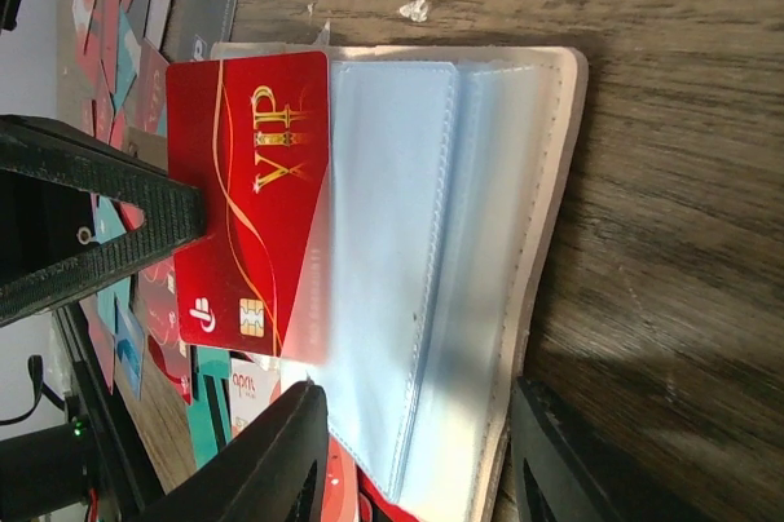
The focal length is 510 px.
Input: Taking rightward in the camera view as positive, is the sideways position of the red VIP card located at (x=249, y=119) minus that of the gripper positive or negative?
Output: negative
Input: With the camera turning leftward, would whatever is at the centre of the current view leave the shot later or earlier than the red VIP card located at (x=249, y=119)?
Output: earlier
